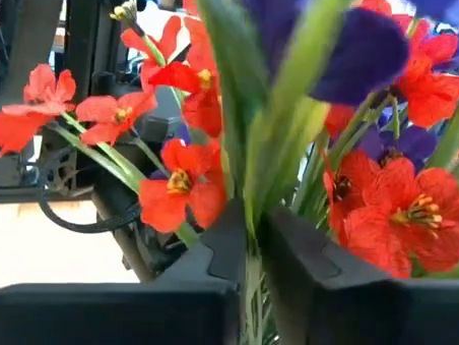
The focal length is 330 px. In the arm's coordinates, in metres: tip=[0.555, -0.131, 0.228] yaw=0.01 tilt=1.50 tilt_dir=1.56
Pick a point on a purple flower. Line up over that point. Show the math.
Purple flower: at (350, 49)
Where the gripper would land: (260, 215)
Offset right in the picture ≈ 0.008 m
Offset up in the picture ≈ -0.006 m, after correcting for the viewing angle (in raw pixels, the point is above the landing spot)
Picture right, in the arm's axes = (cos(yaw), sin(yaw)) = (cos(0.01), sin(0.01)) = (1.000, 0.010)
Picture up, in the arm's axes = (-sin(yaw), cos(yaw)) = (-0.010, 1.000)
Move = offset right · picture right + offset up · picture up = 0.008 · (1.000, 0.010) + (-0.006) · (-0.010, 1.000) = (0.008, -0.006) m
Goal = tip + move = (0.555, -0.131) + (0.008, -0.006) = (0.563, -0.137) m
Distance to move = √(0.008² + (-0.006)²) = 0.010 m
Lined up already (within 0.02 m)? 0.010 < 0.02, so yes
